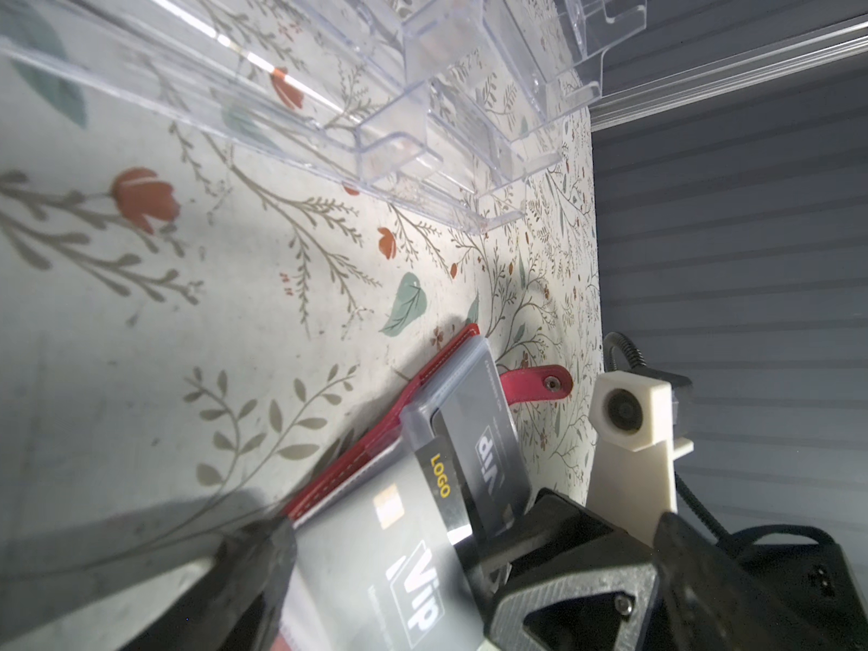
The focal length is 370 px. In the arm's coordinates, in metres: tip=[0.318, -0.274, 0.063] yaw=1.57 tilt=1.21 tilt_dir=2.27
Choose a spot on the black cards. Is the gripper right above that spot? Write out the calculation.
Black cards: pixel (417, 580)
Spot straight below the gripper: (373, 514)
Error right in the picture ≈ 0.017 m
Error up in the picture ≈ -0.023 m
Picture right, in the arm's axes = (cos(yaw), sin(yaw)) = (cos(1.57), sin(1.57)) = (0.001, 1.000)
Picture up, in the arm's axes = (-sin(yaw), cos(yaw)) = (-1.000, 0.001)
Move = error right · picture right + error up · picture up = 0.017 · (0.001, 1.000) + (-0.023) · (-1.000, 0.001) = (0.023, 0.017) m
Target = tip + move = (0.318, -0.274) + (0.023, 0.017) = (0.341, -0.257) m
Length of the move = √(0.023² + 0.017²) = 0.029 m
Lined up (within 0.02 m)? 0.029 ≥ 0.02, so no
